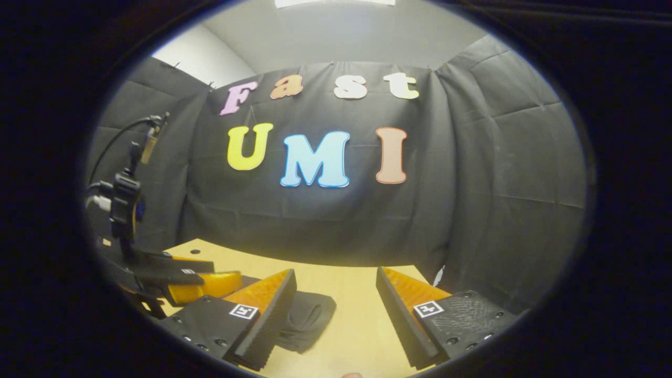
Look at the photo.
> i need the depth for the black cloth wall at pixel (472, 184)
[a] 39.8cm
[b] 60.1cm
b
> farther from camera: the surface at (351, 239) than the surface at (276, 280)?
[a] Yes
[b] No
a
> please estimate depth for the surface at (307, 232)
[a] 82.1cm
[b] 289.3cm
[c] 154.1cm
[d] 543.2cm
a
> the depth at the surface at (233, 163)?
[a] 90.1cm
[b] 54.1cm
a
> Determine the distance from the black cloth wall at pixel (472, 184) to the surface at (351, 239).
[a] 26.1cm
[b] 109.9cm
[c] 42.2cm
[d] 68.1cm
d
